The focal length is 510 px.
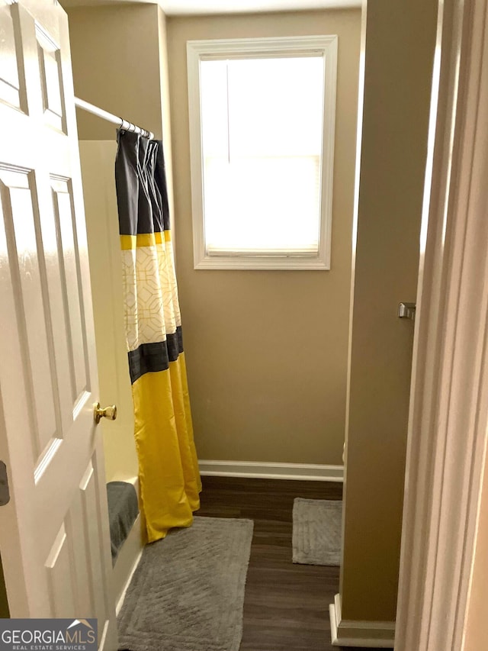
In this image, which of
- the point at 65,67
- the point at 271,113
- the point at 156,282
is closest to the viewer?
the point at 65,67

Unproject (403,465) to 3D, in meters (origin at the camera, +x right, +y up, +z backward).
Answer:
(0.57, -0.50, -1.79)

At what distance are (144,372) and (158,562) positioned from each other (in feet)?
2.89

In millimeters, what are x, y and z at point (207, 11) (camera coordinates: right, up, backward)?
(-183, 1556, -2504)

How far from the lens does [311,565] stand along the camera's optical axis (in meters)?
2.35

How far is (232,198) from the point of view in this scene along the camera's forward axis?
2787mm

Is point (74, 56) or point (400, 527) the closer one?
point (400, 527)

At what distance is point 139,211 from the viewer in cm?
222

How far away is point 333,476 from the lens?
3061 mm

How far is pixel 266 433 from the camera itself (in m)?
3.05

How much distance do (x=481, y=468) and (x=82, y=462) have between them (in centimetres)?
109

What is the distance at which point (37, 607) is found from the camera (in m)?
1.08

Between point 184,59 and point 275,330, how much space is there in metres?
1.51

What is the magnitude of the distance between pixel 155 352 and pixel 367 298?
1.05m

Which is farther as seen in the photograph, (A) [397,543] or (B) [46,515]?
(A) [397,543]

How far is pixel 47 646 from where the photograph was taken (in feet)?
3.80

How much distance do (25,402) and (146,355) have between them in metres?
1.27

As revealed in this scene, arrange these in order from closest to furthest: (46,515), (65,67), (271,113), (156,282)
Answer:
(46,515)
(65,67)
(156,282)
(271,113)

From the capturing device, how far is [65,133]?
4.42 ft

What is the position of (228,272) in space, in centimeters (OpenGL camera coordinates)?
(-9, 30, -284)

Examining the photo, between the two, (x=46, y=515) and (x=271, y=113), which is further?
(x=271, y=113)

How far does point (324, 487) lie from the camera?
300 centimetres

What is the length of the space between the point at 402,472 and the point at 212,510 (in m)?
1.30
